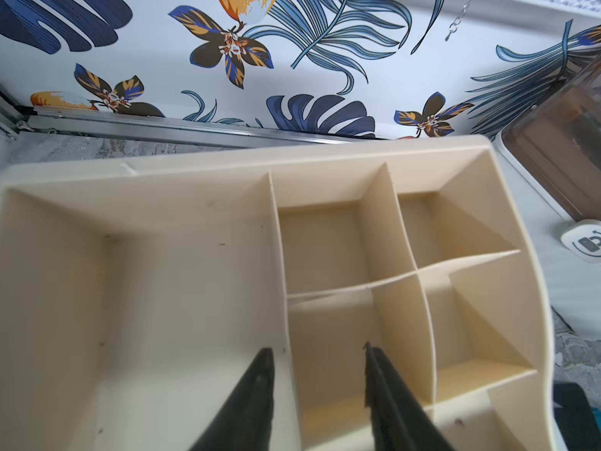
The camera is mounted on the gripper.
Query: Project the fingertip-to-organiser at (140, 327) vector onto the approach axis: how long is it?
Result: It's 3.5cm.
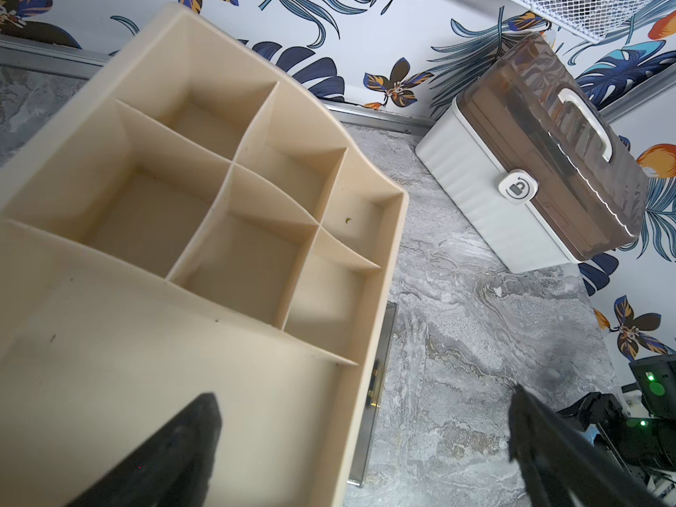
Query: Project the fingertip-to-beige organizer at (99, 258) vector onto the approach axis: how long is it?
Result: It's 3.5cm.
